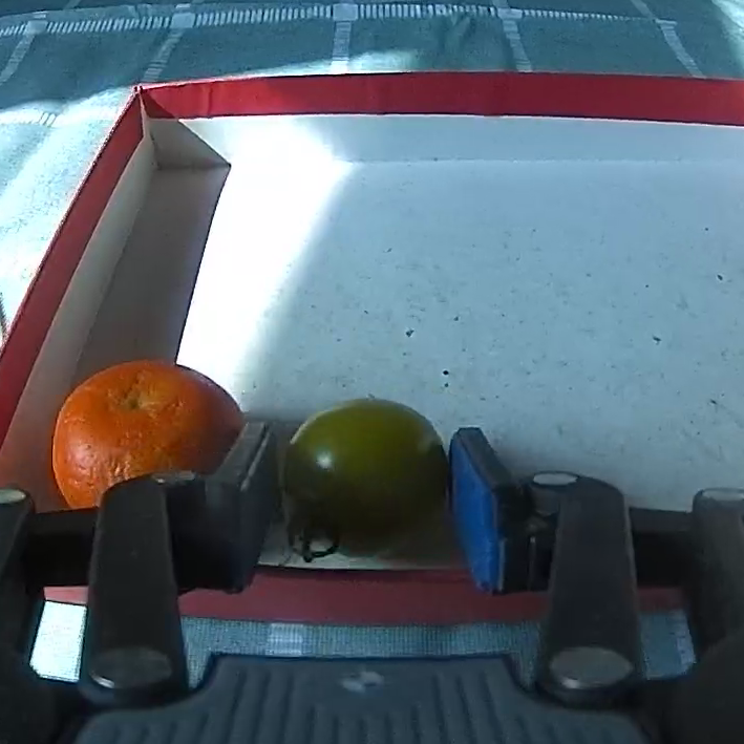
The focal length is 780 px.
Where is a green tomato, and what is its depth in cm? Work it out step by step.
Pixel: (362, 471)
Edges: (349, 402), (378, 547)
Apparent span = √((378 − 349)² + (547 − 402)²) = 148 px
Physical span ≈ 2.8 cm
Distance from the camera = focal length × physical span / apparent span = 780 × 2.8 / 148 = 14.8 cm
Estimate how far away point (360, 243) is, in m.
0.254
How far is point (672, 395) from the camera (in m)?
0.202
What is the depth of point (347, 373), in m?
0.210
